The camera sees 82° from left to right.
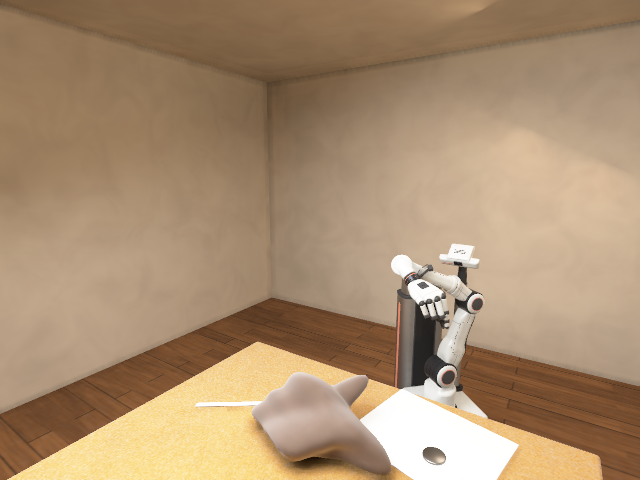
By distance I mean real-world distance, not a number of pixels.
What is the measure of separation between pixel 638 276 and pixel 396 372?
2.130m

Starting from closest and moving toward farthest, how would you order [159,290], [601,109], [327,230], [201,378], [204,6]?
[201,378] → [204,6] → [601,109] → [159,290] → [327,230]

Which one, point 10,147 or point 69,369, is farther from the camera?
point 69,369

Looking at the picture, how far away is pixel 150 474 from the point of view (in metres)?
1.078

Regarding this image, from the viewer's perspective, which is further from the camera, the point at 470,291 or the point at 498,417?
the point at 498,417

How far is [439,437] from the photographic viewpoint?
122.1 centimetres

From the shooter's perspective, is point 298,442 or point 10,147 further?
point 10,147

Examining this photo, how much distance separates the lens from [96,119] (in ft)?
9.193

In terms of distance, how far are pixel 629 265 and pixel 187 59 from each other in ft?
13.202

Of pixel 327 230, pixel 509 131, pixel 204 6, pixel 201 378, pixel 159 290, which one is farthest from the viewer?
pixel 327 230

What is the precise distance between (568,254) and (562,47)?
1570mm

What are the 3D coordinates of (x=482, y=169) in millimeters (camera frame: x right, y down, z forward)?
(1400, -607, 3184)

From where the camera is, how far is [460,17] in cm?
247.0

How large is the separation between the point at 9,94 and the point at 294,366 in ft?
8.162

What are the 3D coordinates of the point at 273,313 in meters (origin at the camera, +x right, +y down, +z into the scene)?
(-0.534, 0.844, 4.243)

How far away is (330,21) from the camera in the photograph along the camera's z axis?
254.0 centimetres

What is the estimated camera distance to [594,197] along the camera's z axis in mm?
2790

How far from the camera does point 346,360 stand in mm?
3195

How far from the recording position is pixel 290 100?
4.157m

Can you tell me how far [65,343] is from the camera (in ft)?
9.122

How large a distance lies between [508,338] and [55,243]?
3.725m

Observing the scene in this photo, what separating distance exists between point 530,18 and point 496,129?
0.824 metres

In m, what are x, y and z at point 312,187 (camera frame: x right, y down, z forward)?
(-0.085, -0.593, 4.174)
